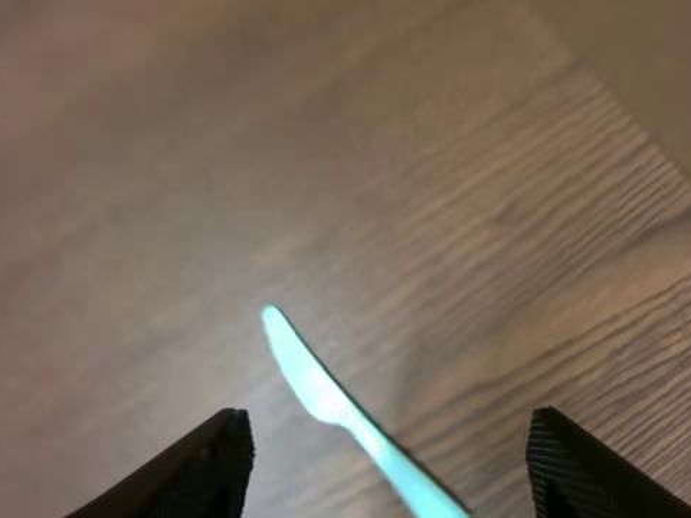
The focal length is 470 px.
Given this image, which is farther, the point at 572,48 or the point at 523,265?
the point at 572,48

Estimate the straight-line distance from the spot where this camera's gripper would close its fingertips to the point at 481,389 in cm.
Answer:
19.0

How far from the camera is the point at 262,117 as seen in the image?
31.7 centimetres

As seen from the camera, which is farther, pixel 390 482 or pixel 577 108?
pixel 577 108

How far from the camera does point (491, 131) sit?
301 millimetres

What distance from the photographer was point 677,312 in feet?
0.87

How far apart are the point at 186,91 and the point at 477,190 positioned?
0.21 metres

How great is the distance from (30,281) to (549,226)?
0.32 m

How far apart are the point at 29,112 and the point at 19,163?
0.04m

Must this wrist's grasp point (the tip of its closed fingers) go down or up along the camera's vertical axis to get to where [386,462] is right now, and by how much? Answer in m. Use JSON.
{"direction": "down", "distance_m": 0.080}

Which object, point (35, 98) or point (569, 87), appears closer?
point (569, 87)

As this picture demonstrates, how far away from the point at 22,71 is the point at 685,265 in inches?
18.09

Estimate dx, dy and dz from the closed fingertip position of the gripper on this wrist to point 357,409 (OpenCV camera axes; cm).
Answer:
(0.0, 5.2, 17.3)

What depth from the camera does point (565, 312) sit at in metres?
0.27

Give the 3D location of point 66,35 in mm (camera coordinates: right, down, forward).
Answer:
(-196, -159, 344)

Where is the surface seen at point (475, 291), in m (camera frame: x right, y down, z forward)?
(0.079, 0.020, 0.278)

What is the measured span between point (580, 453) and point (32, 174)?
1.175ft

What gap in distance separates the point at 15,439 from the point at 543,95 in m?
0.39

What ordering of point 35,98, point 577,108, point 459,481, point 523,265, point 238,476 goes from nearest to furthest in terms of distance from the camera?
1. point 238,476
2. point 459,481
3. point 523,265
4. point 577,108
5. point 35,98

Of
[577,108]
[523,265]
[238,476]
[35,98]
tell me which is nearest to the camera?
[238,476]

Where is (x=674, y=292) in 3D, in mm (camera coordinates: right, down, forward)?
(201, 21, 268)

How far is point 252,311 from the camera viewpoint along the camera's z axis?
28.7cm

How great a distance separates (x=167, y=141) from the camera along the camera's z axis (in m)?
0.32

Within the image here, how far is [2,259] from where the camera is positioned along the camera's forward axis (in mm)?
308

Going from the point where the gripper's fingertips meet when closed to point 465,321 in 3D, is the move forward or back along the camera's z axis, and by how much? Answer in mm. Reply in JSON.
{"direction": "forward", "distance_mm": 180}

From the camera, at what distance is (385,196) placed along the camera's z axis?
0.30m

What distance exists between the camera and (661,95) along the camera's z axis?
297 mm
